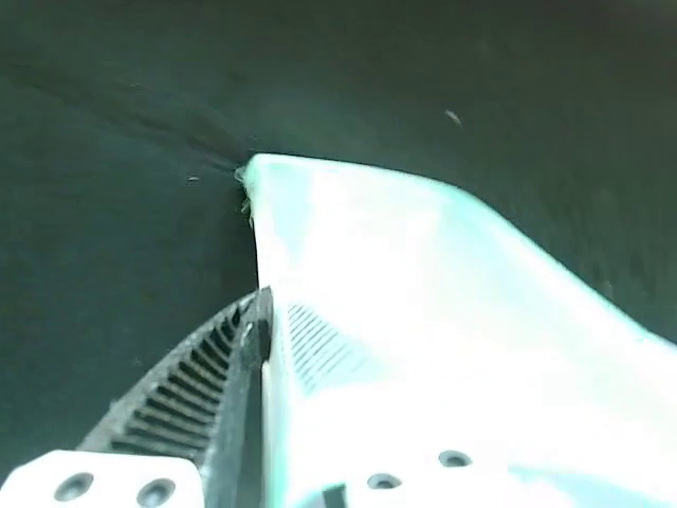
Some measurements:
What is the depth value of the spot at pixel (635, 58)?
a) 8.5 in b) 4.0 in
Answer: a
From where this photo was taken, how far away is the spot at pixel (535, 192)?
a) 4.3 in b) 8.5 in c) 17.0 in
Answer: b
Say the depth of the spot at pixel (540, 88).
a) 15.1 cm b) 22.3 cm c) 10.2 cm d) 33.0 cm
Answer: b
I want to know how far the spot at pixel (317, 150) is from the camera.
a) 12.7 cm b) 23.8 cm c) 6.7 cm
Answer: b
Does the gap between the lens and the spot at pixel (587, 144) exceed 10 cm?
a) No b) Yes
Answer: b
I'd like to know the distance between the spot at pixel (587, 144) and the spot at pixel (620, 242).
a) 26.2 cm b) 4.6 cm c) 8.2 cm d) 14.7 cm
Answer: b
